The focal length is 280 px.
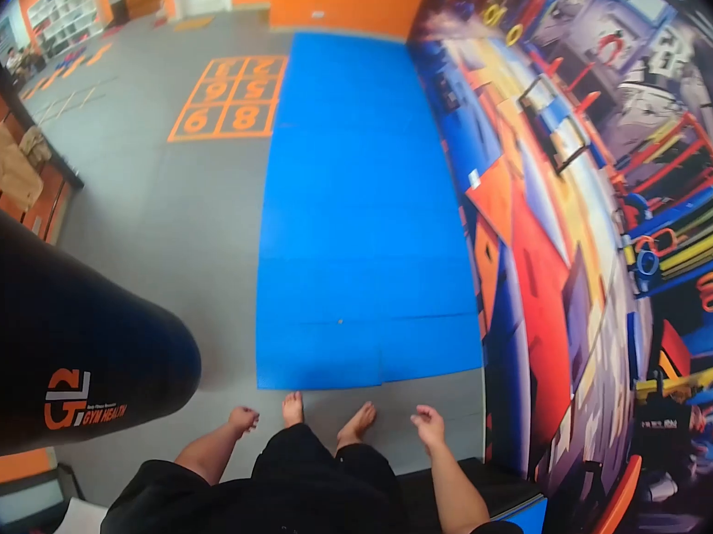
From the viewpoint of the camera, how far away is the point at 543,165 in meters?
1.009

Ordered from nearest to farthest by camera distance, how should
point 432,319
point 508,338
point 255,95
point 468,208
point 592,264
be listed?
point 592,264
point 508,338
point 432,319
point 468,208
point 255,95

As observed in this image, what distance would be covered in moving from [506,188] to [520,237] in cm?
27.5

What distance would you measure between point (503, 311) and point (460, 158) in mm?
1061

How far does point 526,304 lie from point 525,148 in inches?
29.89

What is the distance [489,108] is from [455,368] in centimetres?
151.2

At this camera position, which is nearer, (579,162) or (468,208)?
(579,162)

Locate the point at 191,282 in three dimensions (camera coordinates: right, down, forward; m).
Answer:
(-0.817, 0.077, 1.231)

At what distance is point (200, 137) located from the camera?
1580mm

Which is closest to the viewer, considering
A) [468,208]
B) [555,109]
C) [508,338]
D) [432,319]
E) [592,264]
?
[592,264]

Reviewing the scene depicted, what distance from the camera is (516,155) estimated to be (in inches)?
47.48

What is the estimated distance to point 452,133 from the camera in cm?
179.3

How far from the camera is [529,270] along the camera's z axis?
1.172 m

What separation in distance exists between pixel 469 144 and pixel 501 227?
0.627 metres

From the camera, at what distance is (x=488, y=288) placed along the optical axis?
1.477 metres

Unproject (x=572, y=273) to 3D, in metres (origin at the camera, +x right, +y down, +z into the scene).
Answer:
(0.863, 0.023, 0.891)

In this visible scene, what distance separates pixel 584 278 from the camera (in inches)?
32.28

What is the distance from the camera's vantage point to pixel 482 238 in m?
1.550

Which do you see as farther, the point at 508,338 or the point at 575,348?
the point at 508,338

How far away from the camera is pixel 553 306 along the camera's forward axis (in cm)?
98.5

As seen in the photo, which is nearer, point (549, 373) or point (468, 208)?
point (549, 373)

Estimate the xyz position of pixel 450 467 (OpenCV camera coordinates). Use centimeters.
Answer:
(20.6, 43.2, 47.3)

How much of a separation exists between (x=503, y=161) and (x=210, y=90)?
2.253 m
